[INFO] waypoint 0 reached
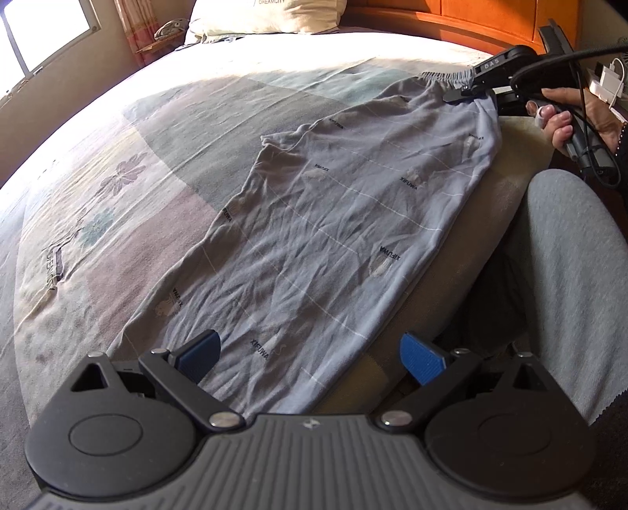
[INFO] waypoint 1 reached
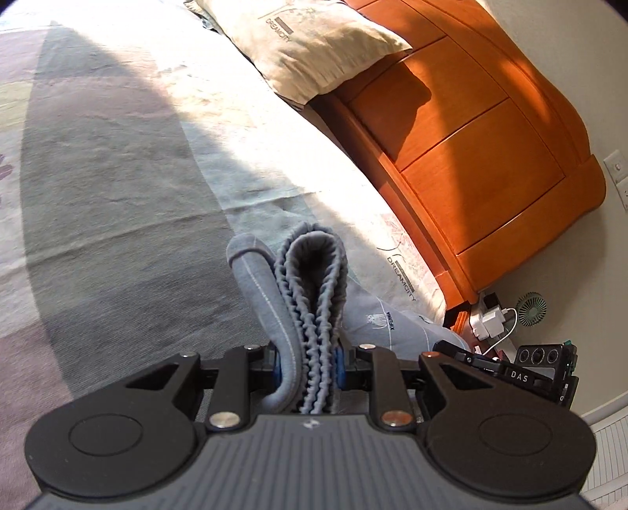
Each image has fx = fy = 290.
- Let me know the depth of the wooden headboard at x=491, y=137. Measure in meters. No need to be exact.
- 0.58 m
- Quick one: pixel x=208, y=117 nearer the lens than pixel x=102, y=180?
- No
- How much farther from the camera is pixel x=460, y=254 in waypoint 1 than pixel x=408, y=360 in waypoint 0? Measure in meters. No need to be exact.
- 0.54 m
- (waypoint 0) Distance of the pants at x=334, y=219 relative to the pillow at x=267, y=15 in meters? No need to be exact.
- 0.88 m
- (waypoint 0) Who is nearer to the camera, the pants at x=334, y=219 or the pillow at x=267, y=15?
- The pants
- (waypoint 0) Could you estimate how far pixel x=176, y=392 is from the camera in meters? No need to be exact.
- 0.07 m
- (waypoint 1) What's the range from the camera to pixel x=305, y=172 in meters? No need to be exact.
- 0.50 m
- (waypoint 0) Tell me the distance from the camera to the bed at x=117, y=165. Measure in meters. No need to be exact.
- 0.41 m
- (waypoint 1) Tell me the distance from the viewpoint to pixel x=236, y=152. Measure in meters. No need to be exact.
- 0.39 m
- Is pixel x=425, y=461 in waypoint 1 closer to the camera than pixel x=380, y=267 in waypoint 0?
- Yes
